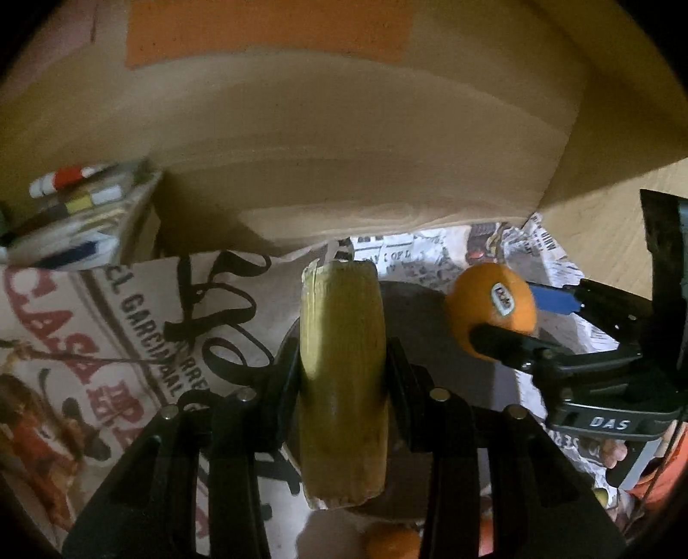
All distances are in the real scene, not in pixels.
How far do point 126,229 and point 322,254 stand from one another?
153 millimetres

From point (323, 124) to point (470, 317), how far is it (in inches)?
6.68

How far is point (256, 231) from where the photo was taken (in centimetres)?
22.6

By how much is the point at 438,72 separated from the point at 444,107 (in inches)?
1.43

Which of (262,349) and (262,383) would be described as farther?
(262,349)

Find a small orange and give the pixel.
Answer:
(391, 539)

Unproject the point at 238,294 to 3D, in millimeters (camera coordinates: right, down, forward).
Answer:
(-74, 12, 176)

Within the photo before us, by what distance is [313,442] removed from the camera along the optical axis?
85 millimetres

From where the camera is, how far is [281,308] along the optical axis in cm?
21.3

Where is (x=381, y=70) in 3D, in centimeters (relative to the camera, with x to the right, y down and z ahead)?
(2.9, -15.7, 15.4)

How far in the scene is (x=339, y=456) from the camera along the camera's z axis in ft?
0.263

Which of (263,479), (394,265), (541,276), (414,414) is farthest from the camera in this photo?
(541,276)

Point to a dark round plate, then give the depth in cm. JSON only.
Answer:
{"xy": [422, 326], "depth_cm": 20.6}

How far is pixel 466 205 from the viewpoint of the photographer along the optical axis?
0.294 meters

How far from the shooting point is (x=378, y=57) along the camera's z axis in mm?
145

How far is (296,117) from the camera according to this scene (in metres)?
0.166

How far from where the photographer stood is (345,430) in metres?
0.084

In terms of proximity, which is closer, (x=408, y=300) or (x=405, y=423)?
(x=405, y=423)

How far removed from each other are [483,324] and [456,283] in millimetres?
34
